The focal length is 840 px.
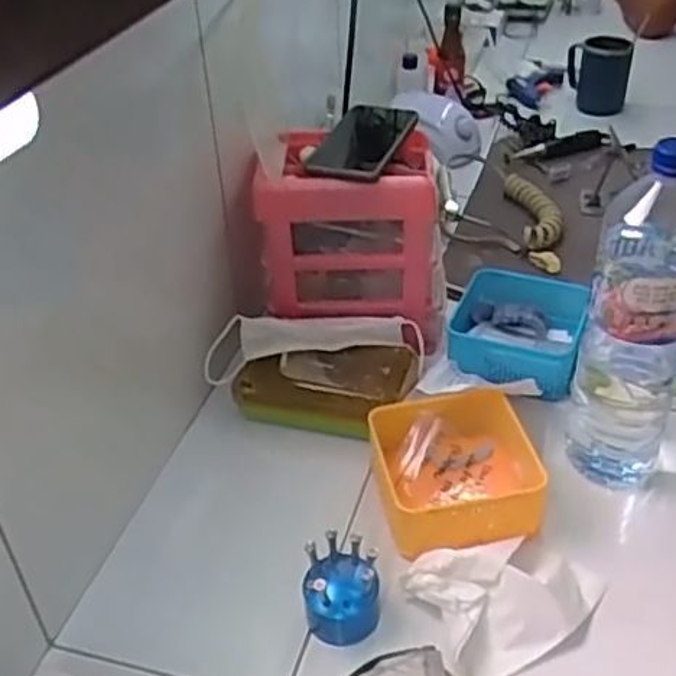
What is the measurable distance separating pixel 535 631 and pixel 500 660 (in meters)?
0.036

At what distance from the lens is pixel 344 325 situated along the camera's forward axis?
0.862m

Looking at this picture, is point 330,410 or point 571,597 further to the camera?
point 330,410

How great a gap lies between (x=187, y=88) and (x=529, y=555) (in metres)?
0.515

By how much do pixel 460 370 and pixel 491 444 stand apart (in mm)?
114

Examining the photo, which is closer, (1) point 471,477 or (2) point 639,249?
(2) point 639,249

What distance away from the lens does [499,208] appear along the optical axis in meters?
1.190

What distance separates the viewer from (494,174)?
1221 mm

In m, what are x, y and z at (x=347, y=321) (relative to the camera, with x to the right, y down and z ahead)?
(0.010, -0.017, 0.866)

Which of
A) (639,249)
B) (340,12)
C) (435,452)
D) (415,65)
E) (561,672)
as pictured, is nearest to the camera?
(561,672)

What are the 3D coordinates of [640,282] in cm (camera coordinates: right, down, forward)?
(22.6, -4.2, 62.4)

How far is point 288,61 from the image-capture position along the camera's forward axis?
1285mm

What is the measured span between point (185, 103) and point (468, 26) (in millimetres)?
1159

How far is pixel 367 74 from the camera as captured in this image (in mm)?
1440

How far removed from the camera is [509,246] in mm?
1090

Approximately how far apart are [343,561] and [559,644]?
176mm

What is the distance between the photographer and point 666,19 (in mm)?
1960

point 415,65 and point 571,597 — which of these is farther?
point 415,65

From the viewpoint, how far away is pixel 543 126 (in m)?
1.361

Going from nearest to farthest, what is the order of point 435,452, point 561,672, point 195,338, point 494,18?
point 561,672, point 435,452, point 195,338, point 494,18

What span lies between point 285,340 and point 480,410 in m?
0.211

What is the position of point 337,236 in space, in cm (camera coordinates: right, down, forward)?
(-0.1, -10.5, 86.7)

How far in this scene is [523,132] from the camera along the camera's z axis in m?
1.354
